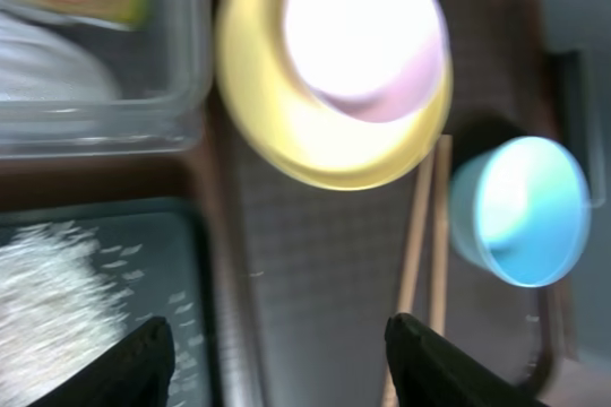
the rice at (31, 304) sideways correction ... Left 0.150 m.
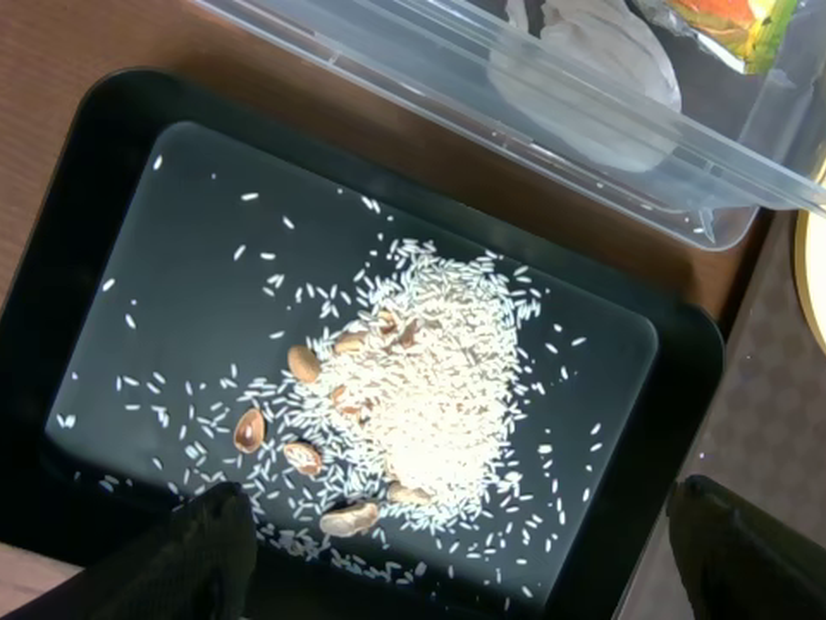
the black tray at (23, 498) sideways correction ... Left 0.183 m.
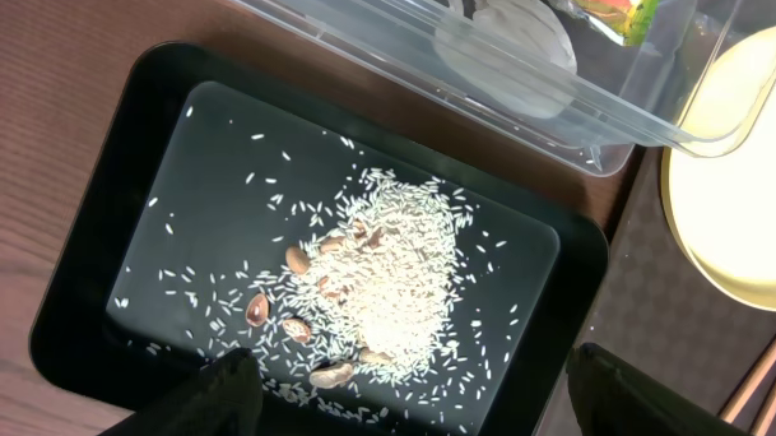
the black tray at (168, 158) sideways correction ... Left 0.141 m.
